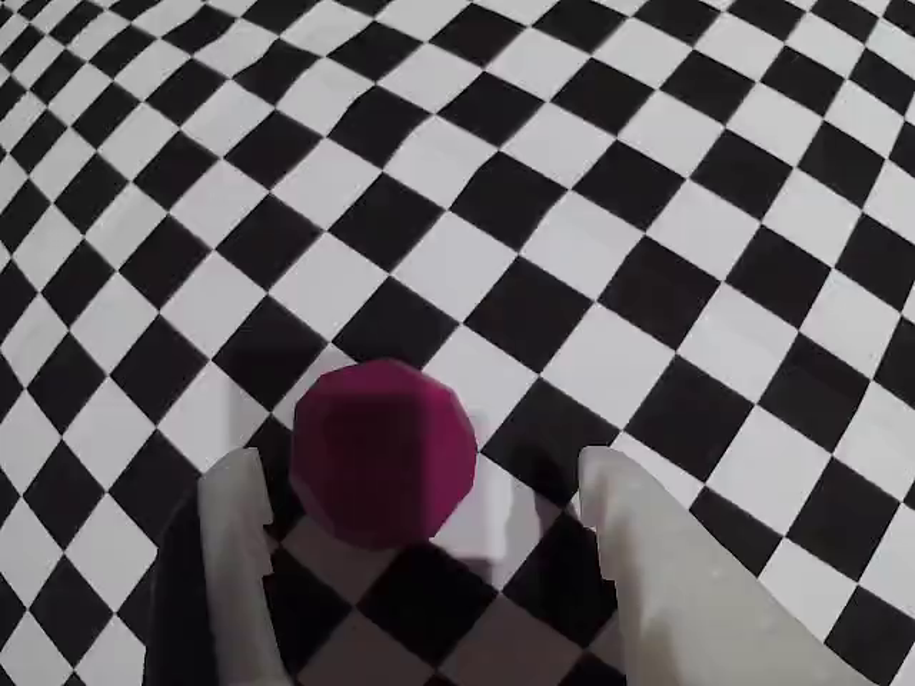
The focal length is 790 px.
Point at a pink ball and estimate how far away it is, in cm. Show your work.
Pixel: (382, 465)
Edges: (375, 548), (392, 360)
Size in the image = sqrt((392 - 375)^2 + (548 - 360)^2) = 189 px
Actual size: about 3.3 cm
Distance from the camera = focal length * actual size / size in the image = 790 * 3.3 / 189 = 13.8 cm
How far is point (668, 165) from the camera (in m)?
0.180
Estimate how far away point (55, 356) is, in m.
0.168
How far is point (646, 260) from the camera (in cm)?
17.0
